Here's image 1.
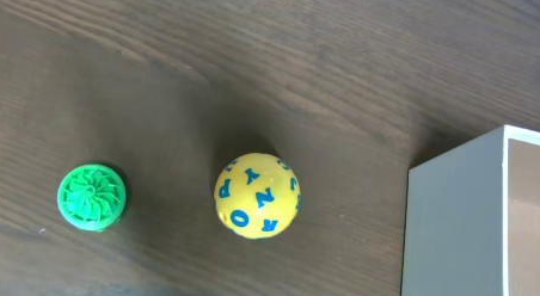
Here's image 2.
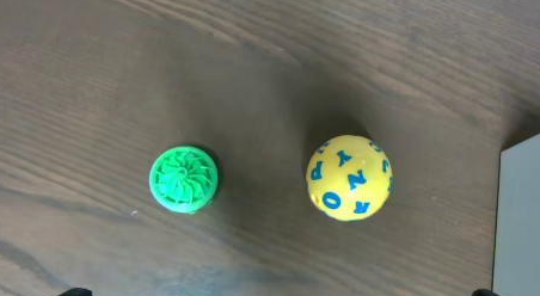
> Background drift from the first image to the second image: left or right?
right
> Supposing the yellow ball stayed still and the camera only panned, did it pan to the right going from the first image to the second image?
no
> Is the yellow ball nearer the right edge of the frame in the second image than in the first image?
yes
